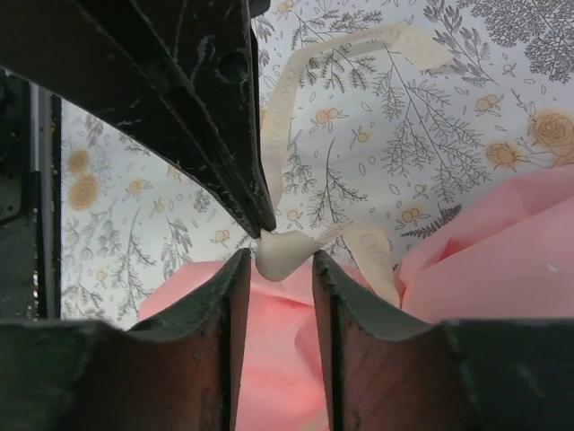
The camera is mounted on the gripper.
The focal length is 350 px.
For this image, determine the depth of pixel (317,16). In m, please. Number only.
0.346
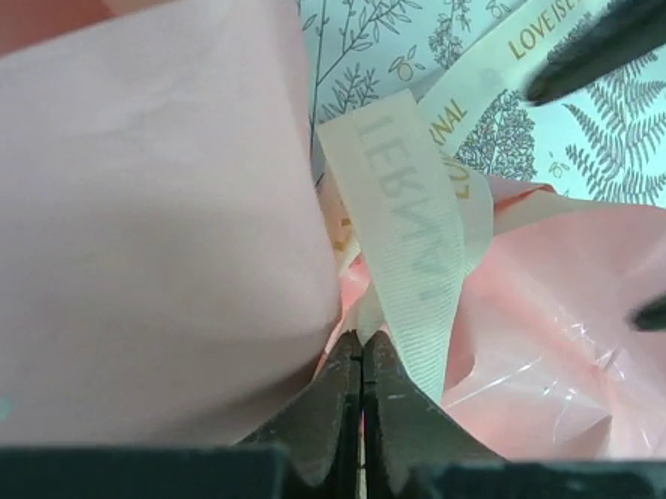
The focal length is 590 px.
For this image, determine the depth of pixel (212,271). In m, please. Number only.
0.108
